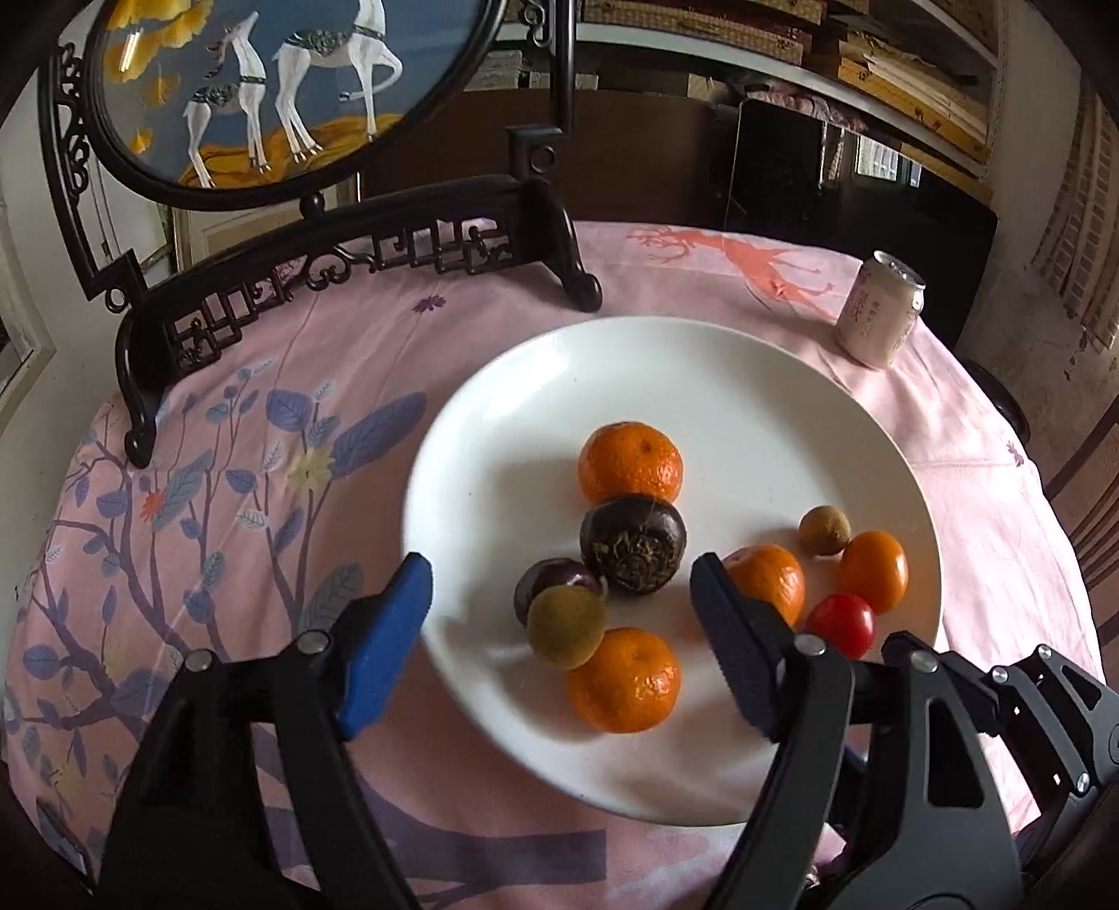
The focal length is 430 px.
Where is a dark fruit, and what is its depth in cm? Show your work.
Pixel: (631, 538)
Opposite edges: (580, 532), (683, 554)
Apparent size = √((683 − 580)² + (554 − 532)²) = 105 px
Actual size ≈ 3.9 cm
Distance = focal length × actual size ÷ apparent size = 430 × 3.9 ÷ 105 = 16.0 cm
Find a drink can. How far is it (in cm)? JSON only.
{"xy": [883, 304], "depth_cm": 25.7}
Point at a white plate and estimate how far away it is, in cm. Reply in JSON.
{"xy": [771, 440], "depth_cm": 22.8}
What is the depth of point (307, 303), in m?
0.319
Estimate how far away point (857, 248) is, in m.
1.636
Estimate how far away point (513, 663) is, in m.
0.140
